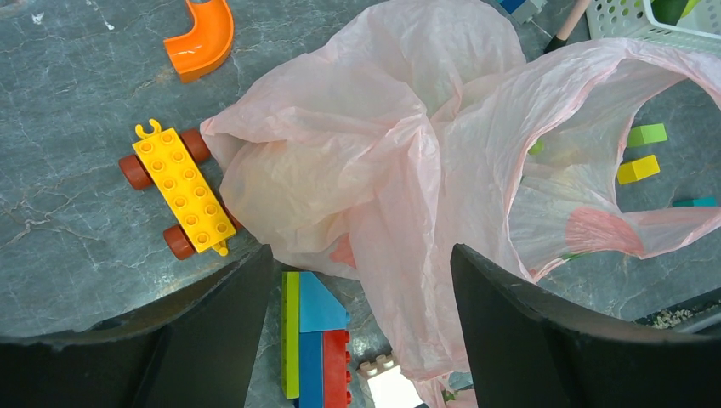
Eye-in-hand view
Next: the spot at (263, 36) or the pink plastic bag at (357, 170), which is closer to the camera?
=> the pink plastic bag at (357, 170)
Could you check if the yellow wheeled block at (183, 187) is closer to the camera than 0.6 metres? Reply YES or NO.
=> YES
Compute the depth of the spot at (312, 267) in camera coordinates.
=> ~0.306 metres
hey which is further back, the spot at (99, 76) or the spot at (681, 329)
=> the spot at (681, 329)
